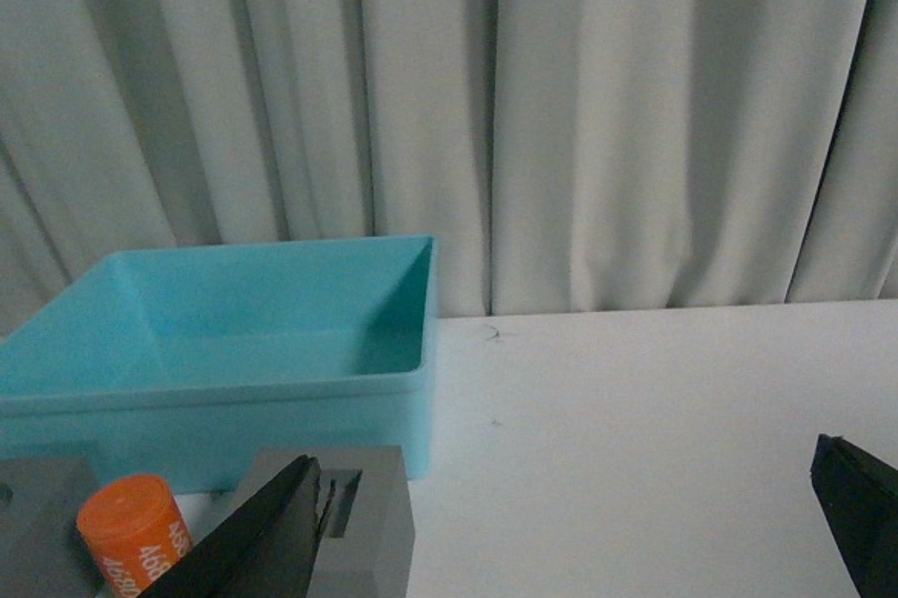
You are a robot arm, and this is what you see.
Query: Test item: indicate whether the gray cube at (357, 594) is located left or right of the gripper.
a) left b) right
Result: a)
Query: Before grasping the orange cylinder, should you move the gripper right?
a) Yes b) No
Result: b)
Query: How far must the end effector move forward until its tips are level with the orange cylinder?
a) 10.7 inches b) 19.3 inches c) 6.0 inches d) 34.7 inches
Result: c)
Query: how far forward along the tool axis is the gray cube at (357, 594) relative to the finger tips
a) 0.9 inches b) 2.7 inches c) 1.6 inches d) 4.7 inches
Result: d)
